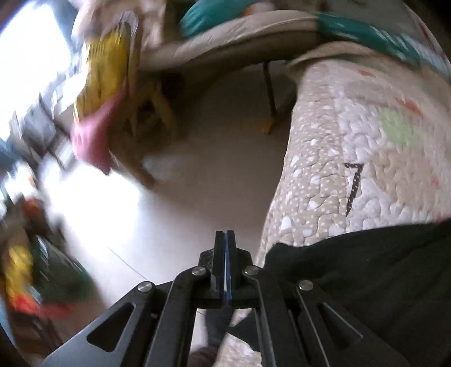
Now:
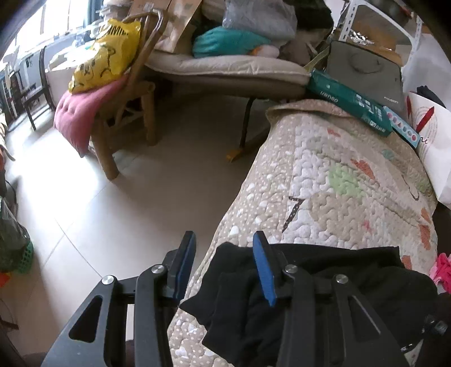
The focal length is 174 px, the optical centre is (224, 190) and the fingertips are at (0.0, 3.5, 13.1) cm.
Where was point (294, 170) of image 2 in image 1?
[341, 127]
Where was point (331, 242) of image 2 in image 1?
[405, 215]
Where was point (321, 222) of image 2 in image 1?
[389, 190]
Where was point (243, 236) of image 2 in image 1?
[297, 230]
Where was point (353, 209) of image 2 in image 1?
[419, 163]
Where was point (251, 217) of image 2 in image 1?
[304, 201]
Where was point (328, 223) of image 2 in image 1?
[398, 190]
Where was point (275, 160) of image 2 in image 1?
[315, 120]
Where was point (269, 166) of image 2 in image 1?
[310, 129]
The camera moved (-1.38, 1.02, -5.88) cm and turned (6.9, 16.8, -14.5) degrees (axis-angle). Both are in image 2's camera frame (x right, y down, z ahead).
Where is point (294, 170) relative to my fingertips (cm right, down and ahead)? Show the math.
In image 1: (341, 127)
Lens distortion: too large to triangulate
Depth ≈ 28.3 cm
Right of the camera ≈ 12.1 cm
Down from the camera ≈ -3.4 cm
From the fingertips = (right, down, depth) − fingertips = (12.1, -3.4, 28.3) − (0.0, 3.5, 13.1) = (12.1, -6.9, 15.2) cm
Between the fingers? no
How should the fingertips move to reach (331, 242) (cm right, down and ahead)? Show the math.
In image 1: (405, 215)
Lens distortion: too large to triangulate
Depth ≈ 19.8 cm
Right of the camera ≈ 14.6 cm
Down from the camera ≈ 7.1 cm
From the fingertips = (right, down, depth) − fingertips = (14.6, 7.1, 19.8) − (0.0, 3.5, 13.1) = (14.6, 3.6, 6.7) cm
Between the fingers? no
